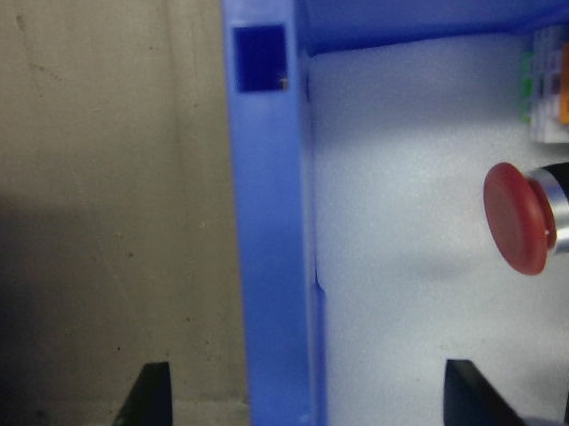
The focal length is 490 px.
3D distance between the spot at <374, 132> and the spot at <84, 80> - 12.6cm
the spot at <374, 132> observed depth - 19.7cm
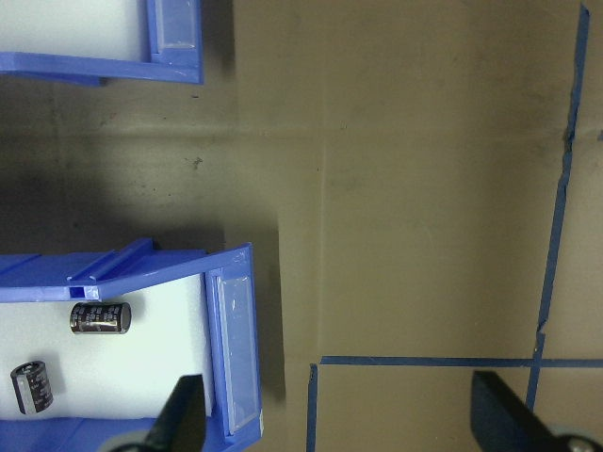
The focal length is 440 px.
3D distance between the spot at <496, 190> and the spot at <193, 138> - 29.5cm
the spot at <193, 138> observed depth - 41.3cm
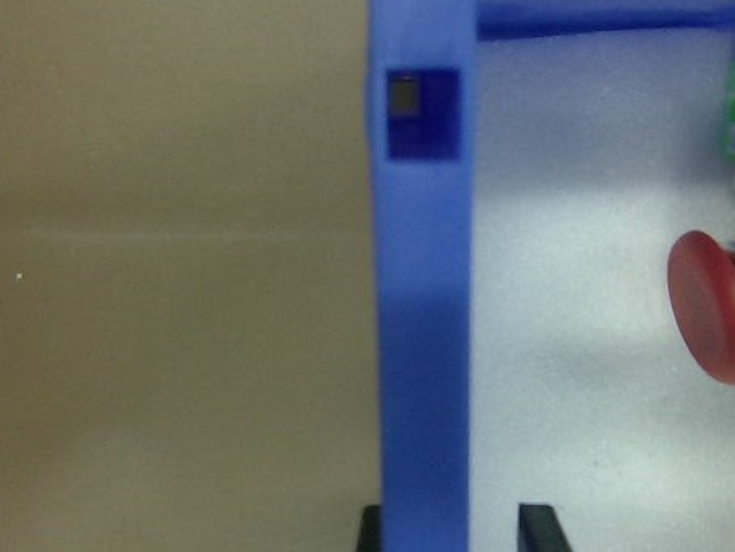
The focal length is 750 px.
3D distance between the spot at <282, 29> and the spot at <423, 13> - 14.4cm
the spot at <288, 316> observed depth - 24.1cm
